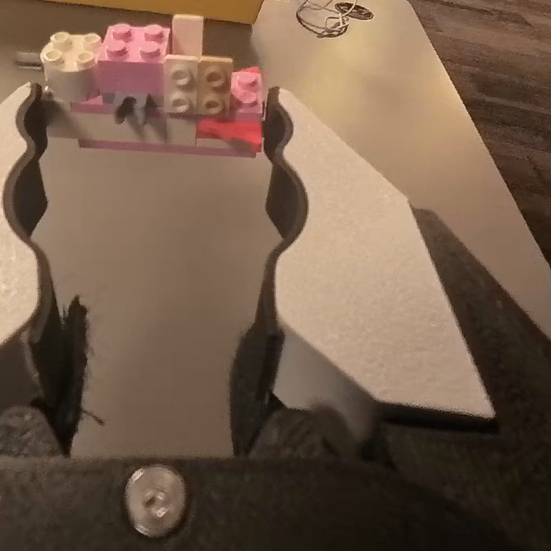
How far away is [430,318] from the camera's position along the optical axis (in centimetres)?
8.3

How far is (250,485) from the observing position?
5.9 cm

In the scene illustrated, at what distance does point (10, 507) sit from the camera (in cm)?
5.2

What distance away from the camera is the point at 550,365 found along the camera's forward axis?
81 millimetres

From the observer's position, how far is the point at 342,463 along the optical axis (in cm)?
6.2

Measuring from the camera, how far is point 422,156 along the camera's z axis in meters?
0.33
